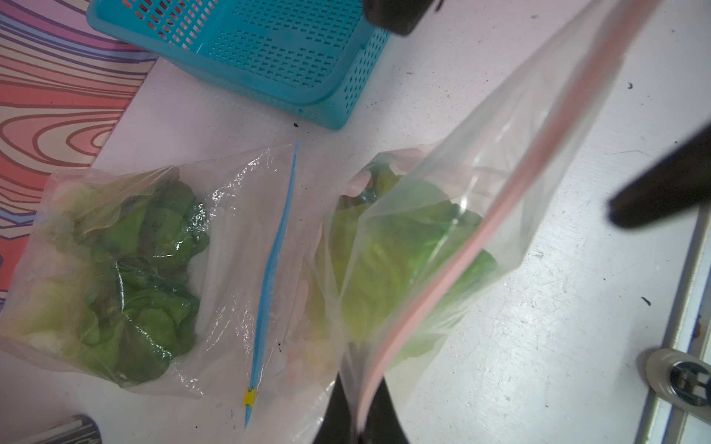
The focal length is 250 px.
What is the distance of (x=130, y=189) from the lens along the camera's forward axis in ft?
0.758

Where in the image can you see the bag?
[500, 154]

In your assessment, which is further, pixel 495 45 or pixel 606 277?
pixel 495 45

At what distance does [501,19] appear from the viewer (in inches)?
11.52

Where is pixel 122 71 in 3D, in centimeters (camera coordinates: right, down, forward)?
(-38.4, -22.6, 40.7)

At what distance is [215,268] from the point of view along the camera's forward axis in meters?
0.296

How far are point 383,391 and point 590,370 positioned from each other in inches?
9.43

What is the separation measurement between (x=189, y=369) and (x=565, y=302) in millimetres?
384

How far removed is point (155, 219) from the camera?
0.241 m

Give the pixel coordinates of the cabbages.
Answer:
(384, 262)

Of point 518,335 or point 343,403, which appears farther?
point 518,335

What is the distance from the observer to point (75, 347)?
21.5 centimetres

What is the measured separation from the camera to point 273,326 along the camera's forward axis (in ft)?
0.873

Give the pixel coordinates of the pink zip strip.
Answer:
(500, 215)

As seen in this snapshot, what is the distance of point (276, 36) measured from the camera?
0.361m

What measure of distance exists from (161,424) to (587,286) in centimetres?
44.4

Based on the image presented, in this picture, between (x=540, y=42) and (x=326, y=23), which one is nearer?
(x=540, y=42)

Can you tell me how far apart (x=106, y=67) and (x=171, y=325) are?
0.406m

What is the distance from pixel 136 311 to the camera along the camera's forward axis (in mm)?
227

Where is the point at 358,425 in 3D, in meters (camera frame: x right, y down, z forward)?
(0.000, 0.047, 0.060)
